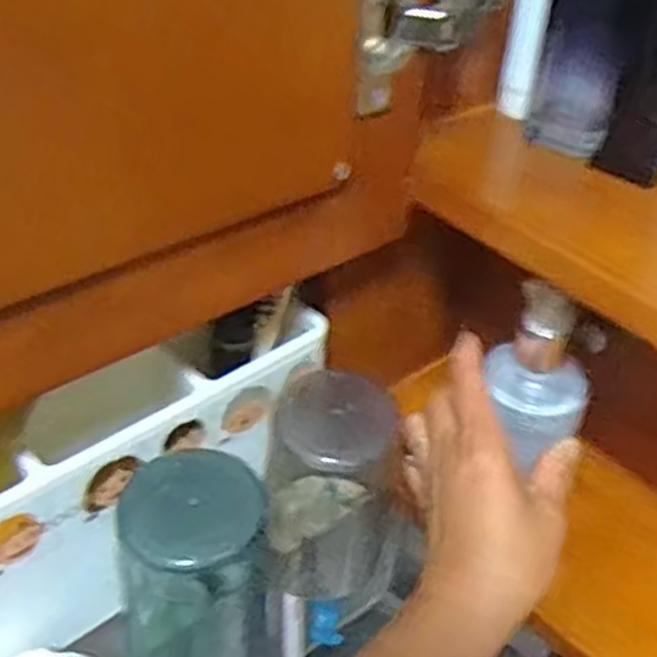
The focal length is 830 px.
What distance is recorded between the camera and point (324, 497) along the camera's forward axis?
0.437 metres

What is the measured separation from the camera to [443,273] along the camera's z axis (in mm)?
477

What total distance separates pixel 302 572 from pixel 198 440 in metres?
0.122

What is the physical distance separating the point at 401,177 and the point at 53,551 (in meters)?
0.219

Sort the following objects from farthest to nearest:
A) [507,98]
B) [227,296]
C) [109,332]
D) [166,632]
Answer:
[507,98] > [166,632] > [227,296] > [109,332]

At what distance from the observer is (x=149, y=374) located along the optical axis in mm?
477

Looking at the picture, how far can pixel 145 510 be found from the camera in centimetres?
34.2

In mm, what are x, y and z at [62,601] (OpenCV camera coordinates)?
(-118, 123, 385)

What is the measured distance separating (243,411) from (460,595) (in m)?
0.134

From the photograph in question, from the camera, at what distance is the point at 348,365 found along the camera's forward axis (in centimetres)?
47.0

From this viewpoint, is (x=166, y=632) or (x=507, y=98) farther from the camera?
(x=507, y=98)

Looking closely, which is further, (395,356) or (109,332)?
(395,356)

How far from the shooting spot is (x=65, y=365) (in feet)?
0.964

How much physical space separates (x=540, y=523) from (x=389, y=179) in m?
0.165

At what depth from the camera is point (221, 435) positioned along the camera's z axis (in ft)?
1.308

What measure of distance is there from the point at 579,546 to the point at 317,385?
159mm

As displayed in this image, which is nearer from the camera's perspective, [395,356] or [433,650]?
[433,650]

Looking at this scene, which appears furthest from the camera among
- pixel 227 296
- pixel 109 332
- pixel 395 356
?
pixel 395 356

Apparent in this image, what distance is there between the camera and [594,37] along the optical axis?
38.1 centimetres

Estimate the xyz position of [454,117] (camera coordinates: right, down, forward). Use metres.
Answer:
(0.064, -0.106, 0.418)

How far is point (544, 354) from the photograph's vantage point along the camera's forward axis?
1.304 feet

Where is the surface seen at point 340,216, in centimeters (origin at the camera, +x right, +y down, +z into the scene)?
(0.6, -4.7, 35.2)

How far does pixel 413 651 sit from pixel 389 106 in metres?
0.222
